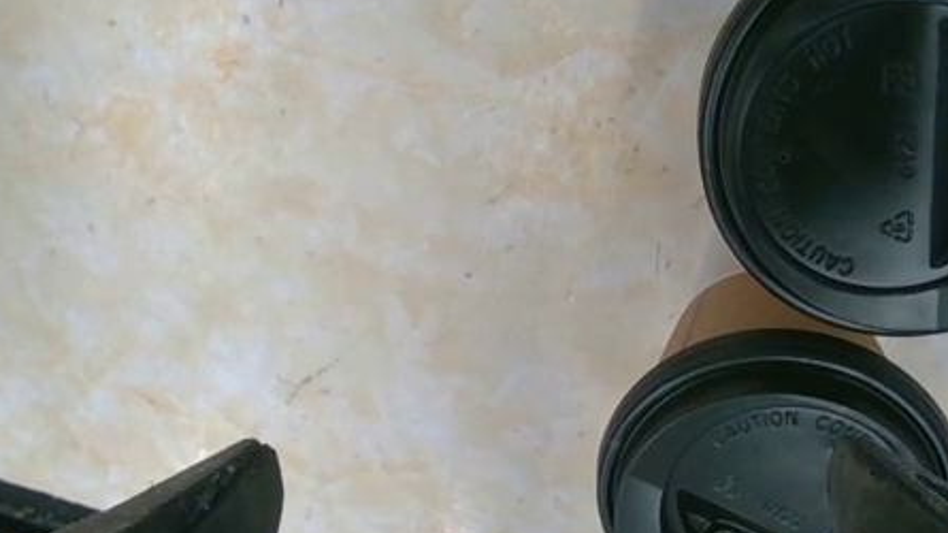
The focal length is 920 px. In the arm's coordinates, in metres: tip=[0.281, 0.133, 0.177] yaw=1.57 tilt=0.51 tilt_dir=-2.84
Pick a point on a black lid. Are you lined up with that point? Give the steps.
Black lid: at (932, 86)
Spot straight below the gripper: (644, 203)
Offset right in the picture: about 0.062 m
Offset up in the picture: about 0.053 m
Picture right, in the arm's axes = (cos(yaw), sin(yaw)) = (cos(1.57), sin(1.57)) = (0.001, 1.000)
Picture up, in the arm's axes = (-sin(yaw), cos(yaw)) = (-1.000, 0.001)
Move = offset right * picture right + offset up * picture up = 0.062 * (0.001, 1.000) + 0.053 * (-1.000, 0.001) = (-0.053, 0.062) m
Target = tip + move = (0.281, 0.133) + (-0.053, 0.062) = (0.228, 0.195) m
Distance to move = sqrt((-0.053)^2 + 0.062^2) = 0.082 m
Lined up (within 0.02 m)? 0.082 >= 0.02, so no
